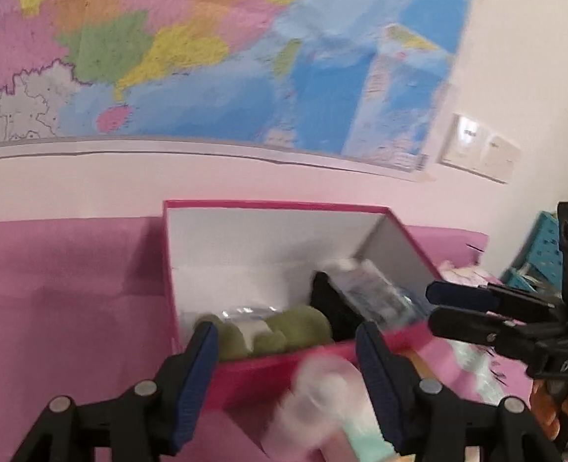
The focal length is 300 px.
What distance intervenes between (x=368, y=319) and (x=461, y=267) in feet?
1.397

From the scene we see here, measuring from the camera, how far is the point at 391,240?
384mm

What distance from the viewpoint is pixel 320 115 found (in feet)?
1.093

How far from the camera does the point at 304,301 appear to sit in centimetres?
34.8

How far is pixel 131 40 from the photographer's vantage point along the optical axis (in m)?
0.220

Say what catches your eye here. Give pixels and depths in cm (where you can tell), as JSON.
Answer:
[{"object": "clear printed packet", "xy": [372, 293]}, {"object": "pink cloth", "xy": [41, 337], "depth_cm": 22.0}, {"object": "blurred pastel packet", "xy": [318, 401], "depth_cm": 15.3}, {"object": "green plush toy", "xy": [292, 332], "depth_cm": 23.5}, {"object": "blue crate", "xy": [541, 248], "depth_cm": 68.4}, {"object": "open pink box", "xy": [273, 206], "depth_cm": 32.5}]

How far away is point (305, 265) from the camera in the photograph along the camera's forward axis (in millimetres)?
400

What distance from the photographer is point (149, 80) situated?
9.86 inches

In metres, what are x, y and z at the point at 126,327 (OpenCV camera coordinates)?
(-0.160, 0.095, 0.268)

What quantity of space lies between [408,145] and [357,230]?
0.482ft

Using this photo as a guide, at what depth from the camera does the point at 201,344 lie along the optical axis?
96 millimetres

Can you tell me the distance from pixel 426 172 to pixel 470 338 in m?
0.356

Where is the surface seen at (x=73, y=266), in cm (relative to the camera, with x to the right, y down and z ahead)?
(-24.5, 3.7, 29.2)

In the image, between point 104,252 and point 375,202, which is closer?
point 104,252

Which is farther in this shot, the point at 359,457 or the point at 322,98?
the point at 322,98

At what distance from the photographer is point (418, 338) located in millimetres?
261

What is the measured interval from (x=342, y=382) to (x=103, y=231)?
0.293m

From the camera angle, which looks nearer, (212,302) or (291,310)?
(291,310)
